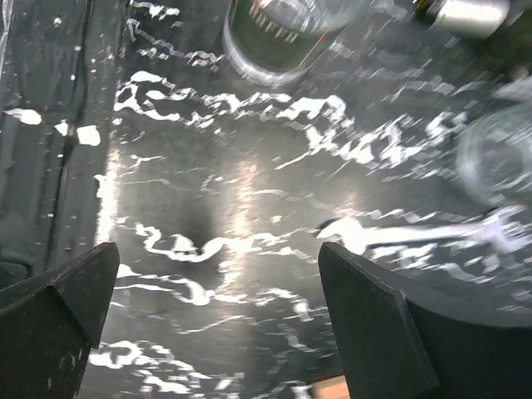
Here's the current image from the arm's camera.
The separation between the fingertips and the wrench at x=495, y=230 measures 36.2 centimeters.
